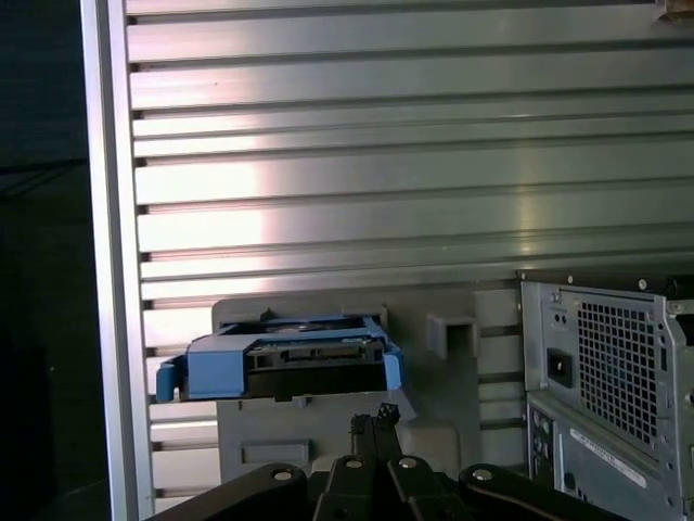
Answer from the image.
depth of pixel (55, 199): 1159 millimeters.
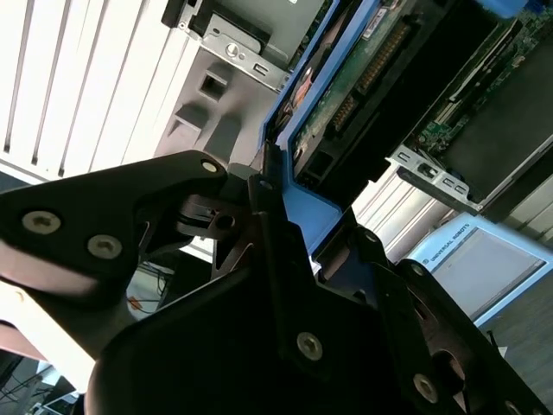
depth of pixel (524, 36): 391 millimeters.
